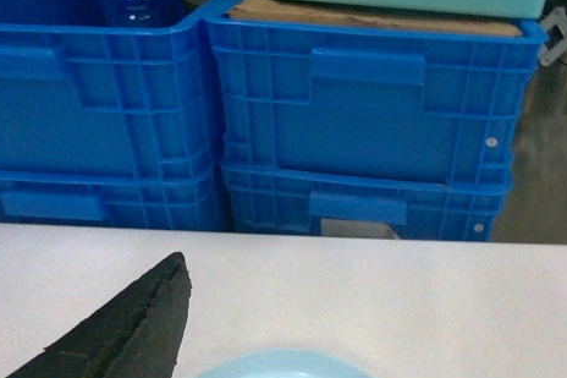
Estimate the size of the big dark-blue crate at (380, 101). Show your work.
Physical size ≈ 29.0 cm
Endpoints: (224, 99), (521, 103)
Size in the image = √((521 - 224)² + (103 - 99)²) = 297 px
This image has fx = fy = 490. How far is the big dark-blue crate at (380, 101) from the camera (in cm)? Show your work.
Depth = focal length × physical size / size in the image = 490 × 29.0 / 297 = 47.8 cm
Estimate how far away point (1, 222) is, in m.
0.528
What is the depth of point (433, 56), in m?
0.445
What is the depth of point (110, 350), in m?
0.071
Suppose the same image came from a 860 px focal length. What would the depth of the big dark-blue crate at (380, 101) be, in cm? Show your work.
Depth = focal length × physical size / size in the image = 860 × 29.0 / 297 = 84.0 cm
